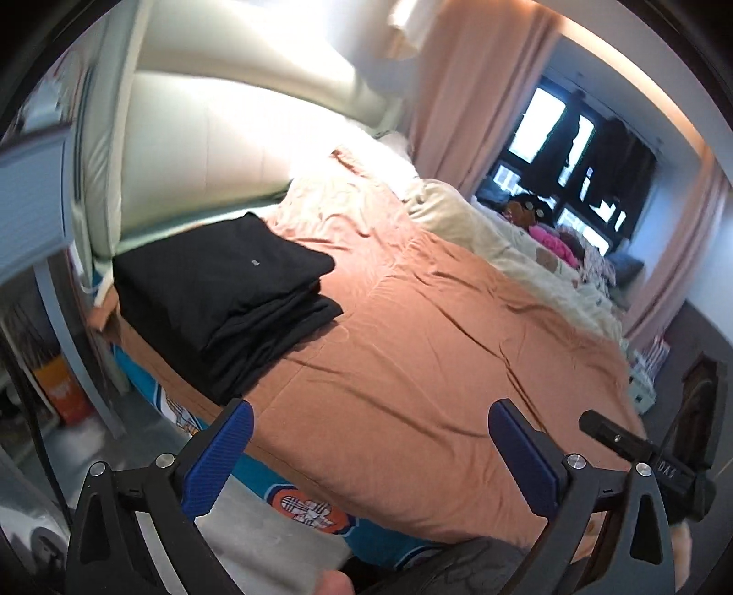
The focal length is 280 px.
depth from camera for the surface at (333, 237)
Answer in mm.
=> 782 mm
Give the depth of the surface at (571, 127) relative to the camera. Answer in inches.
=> 50.4 in
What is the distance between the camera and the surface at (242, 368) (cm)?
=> 30.4 cm
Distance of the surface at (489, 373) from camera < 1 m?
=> Yep
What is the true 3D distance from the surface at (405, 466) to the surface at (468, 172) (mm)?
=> 1625 mm
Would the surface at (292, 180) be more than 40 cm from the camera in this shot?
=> Yep
